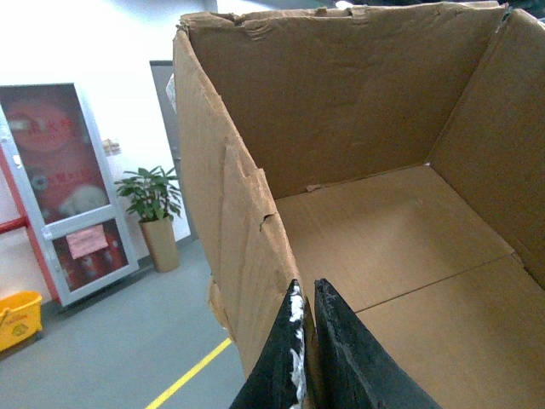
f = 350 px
(1) Depth to the box near <383, 230>, please. Report lengths in centimetres.
Solution: around 36.4 cm
(2) Camera-to-spot at pixel <474, 24> range? Report lengths in centimetres.
Solution: around 29.5 cm
(3) the spot at pixel <352, 335> vs the spot at pixel <518, 200>, which is further away
Solution: the spot at pixel <518, 200>
(4) Depth comparison between the spot at pixel <461, 123> and the spot at pixel <288, 82>: which is farther?
Solution: the spot at pixel <461, 123>
(5) is the camera less than 19 cm away from the spot at pixel <349, 141>
Solution: no
